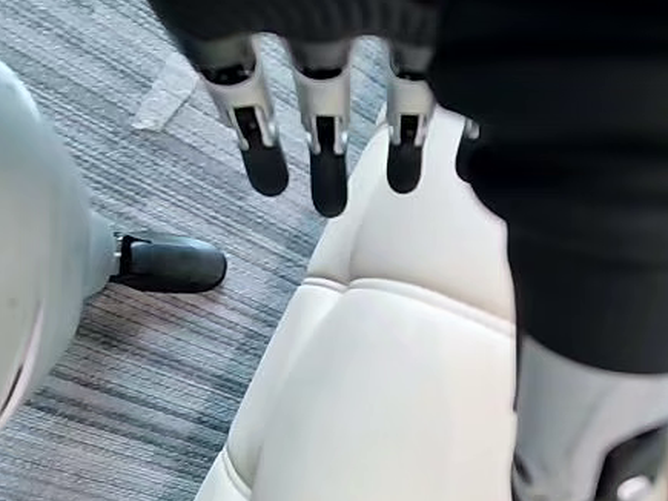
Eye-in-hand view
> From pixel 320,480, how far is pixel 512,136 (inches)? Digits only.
10.5
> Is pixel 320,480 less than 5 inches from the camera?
Nope.
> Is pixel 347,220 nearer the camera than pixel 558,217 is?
Nope.
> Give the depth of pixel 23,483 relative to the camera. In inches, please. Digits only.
20.7
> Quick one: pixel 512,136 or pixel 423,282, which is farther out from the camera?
pixel 423,282
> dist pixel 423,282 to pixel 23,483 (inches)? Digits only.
20.4
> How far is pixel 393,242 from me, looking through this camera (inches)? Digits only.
13.3
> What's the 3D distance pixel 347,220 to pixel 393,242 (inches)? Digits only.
4.9
